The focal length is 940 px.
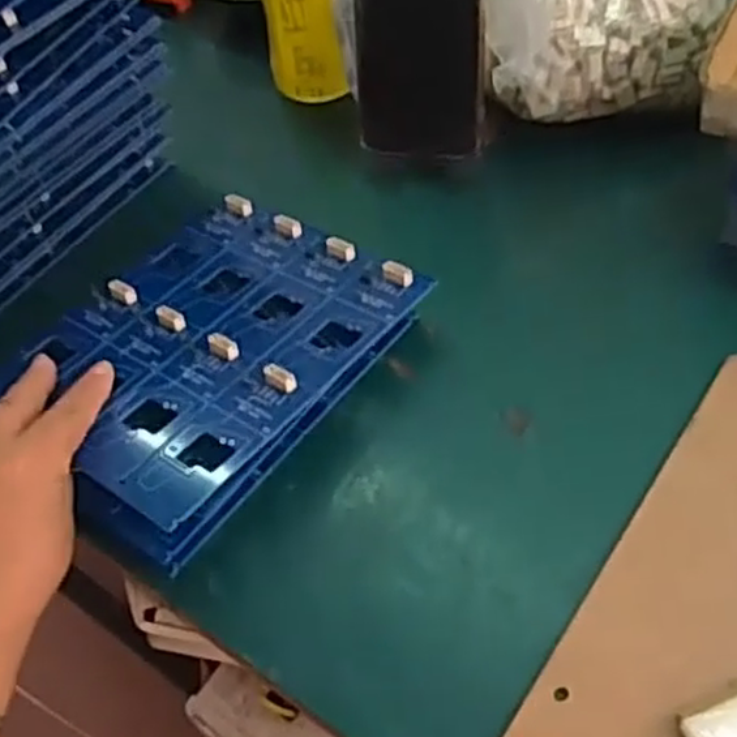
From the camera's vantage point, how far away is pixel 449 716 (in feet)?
1.228

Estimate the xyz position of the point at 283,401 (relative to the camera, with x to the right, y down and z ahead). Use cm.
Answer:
(-4.1, 1.6, 45.4)

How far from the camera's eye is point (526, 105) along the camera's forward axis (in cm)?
57.2

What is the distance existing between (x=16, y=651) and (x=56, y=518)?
2.34 inches

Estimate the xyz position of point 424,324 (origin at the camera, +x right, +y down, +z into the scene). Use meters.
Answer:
(0.032, -0.025, 0.523)

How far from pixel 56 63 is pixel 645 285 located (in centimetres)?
35.5

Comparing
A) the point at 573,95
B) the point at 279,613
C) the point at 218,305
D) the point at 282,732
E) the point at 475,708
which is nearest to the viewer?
the point at 475,708

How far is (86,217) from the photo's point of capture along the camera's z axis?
60.8 centimetres

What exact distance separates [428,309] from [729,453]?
180 mm

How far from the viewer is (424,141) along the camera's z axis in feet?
1.922

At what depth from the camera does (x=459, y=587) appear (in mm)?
415

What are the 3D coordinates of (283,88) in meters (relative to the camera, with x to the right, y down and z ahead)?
(-0.058, -0.194, 0.659)

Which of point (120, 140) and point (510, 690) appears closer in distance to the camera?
point (510, 690)

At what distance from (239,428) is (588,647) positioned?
18.7 cm

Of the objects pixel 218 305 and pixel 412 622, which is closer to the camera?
pixel 412 622

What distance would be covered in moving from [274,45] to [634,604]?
43.9cm

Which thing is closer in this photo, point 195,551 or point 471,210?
point 195,551

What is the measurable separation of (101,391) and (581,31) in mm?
340

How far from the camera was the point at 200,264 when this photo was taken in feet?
1.761

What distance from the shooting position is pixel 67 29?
1.753ft

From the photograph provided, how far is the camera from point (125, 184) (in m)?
0.622

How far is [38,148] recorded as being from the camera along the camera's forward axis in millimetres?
539

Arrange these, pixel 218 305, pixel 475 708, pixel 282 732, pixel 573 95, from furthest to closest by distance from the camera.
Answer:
pixel 573 95
pixel 218 305
pixel 282 732
pixel 475 708
